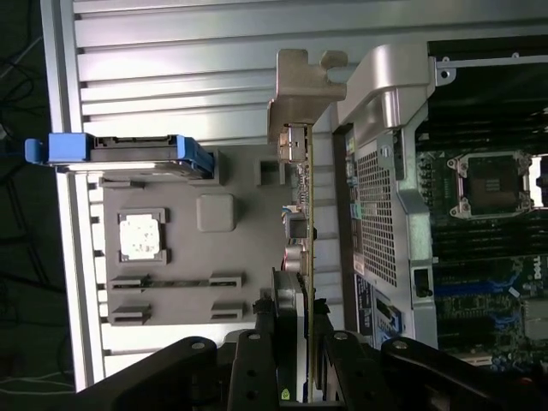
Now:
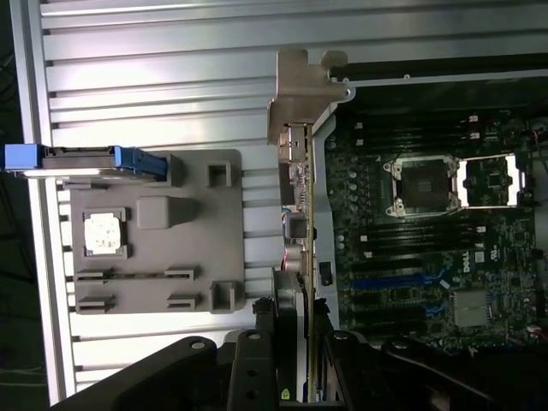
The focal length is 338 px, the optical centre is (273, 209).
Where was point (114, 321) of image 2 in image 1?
[150, 333]
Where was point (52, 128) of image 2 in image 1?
[83, 121]
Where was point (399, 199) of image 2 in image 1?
[465, 199]
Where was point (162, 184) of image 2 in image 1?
[209, 182]
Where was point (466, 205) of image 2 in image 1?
[540, 206]
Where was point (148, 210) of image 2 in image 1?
[209, 209]
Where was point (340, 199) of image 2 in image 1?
hidden
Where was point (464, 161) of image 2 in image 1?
[538, 157]
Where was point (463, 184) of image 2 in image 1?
[536, 182]
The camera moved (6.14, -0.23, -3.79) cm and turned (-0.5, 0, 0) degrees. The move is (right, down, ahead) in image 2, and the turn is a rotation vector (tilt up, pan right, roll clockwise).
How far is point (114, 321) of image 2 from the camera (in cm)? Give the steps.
Match in image 1: (150, 333)
Lens distortion: small
Without the rotation = (150, 333) rotated by (0.5, 0, 0) degrees = (150, 330)
Shift in x = 150 − 114 = 36 px
Pixels from centre = 150 − 273 = -123 px
Depth = (focal length × move right − pixels from centre × move ahead) ÷ shift = (338 × 6.14 − (-123) × (-3.79)) ÷ 36 = (2075.32 − 466.17) ÷ 36 = 1609.15 ÷ 36 = 44.7 cm
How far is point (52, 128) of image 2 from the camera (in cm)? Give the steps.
Match in image 1: (83, 121)
Lens distortion: small
Without the rotation = (83, 121) rotated by (0.5, 0, 0) degrees = (83, 118)
Shift in x = 83 − 52 = 31 px
Pixels from centre = 83 − 273 = -190 px
Depth = (focal length × move right − pixels from centre × move ahead) ÷ shift = (338 × 6.14 − (-190) × (-3.79)) ÷ 31 = (2075.32 − 720.1) ÷ 31 = 1355.22 ÷ 31 = 43.7 cm
